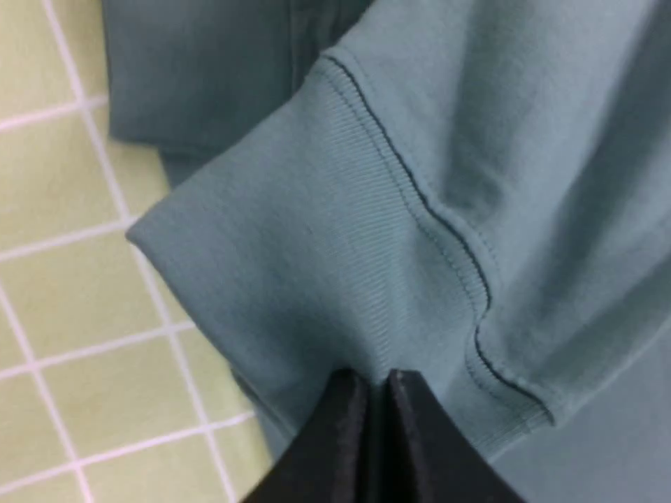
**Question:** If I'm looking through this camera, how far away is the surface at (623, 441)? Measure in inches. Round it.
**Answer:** 9 inches

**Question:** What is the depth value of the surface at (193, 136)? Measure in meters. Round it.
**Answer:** 0.20 meters

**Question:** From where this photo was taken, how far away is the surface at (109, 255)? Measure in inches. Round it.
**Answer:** 8 inches

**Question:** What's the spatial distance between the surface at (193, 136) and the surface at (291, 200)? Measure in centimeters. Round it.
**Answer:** 8 centimeters

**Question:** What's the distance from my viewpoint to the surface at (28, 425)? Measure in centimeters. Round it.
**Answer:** 22 centimeters

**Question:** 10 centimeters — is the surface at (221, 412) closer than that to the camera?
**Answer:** nope

